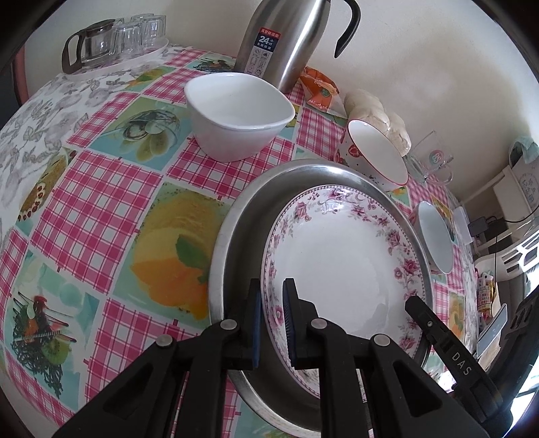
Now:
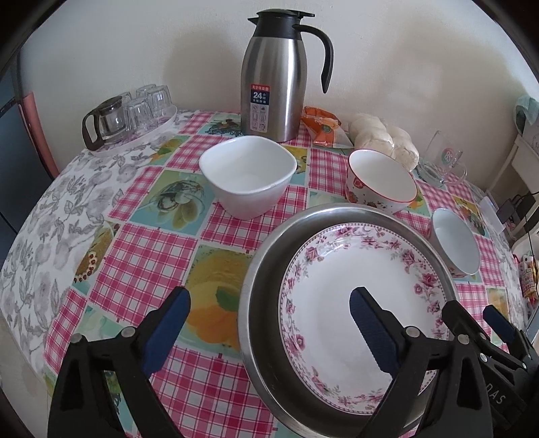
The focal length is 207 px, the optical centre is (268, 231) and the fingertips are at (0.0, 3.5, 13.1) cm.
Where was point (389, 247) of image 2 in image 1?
[377, 223]
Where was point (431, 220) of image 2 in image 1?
[414, 209]
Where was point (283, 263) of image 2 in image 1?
[266, 217]
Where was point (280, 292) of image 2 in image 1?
[265, 250]
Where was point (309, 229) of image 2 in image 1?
[297, 184]
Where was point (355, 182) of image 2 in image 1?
[351, 149]
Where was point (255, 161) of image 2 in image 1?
[249, 99]
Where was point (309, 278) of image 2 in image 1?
[293, 239]
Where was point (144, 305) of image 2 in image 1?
[89, 250]
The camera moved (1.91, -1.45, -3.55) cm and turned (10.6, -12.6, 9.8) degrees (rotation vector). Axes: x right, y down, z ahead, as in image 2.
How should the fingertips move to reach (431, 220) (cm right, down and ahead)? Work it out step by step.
In image 1: (414, 209)
Lens distortion: too large to triangulate
Depth ≈ 22.0 cm
Right of the camera ≈ 22.4 cm
Down from the camera ≈ -1.6 cm
From the fingertips = (right, down, depth) - fingertips = (22.4, -1.6, 22.0) - (0.0, 3.5, 13.1) = (22.4, -5.1, 8.9) cm
Between the fingers? no
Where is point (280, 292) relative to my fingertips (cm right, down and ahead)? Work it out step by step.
In image 1: (265, 250)
Lens distortion: small
Corrected for the turn = (265, 250) rotated by (-10.6, 12.6, -9.8) degrees = (319, 287)
Shift in x = 319 - 280 = 39 px
Pixels from centre = 319 - 268 = 51 px
Depth = (focal length · move right - pixels from centre · move ahead) / shift = (207 · 1.91 - 51 · (-3.55)) / 39 = (395.37 - (-181.05)) / 39 = 576.42 / 39 = 14.8 cm
Right of the camera = (x - centre x) · depth / focal length = (280 - 268) · 14.8 / 207 = 0.9 cm
Down from the camera = (y - centre y) · depth / focal length = (292 - 231) · 14.8 / 207 = 4.4 cm
From the fingertips = (right, down, depth) - fingertips = (0.9, 4.4, 14.8) - (0.0, 3.5, 13.1) = (0.9, 0.9, 1.7) cm
Between the fingers? maybe
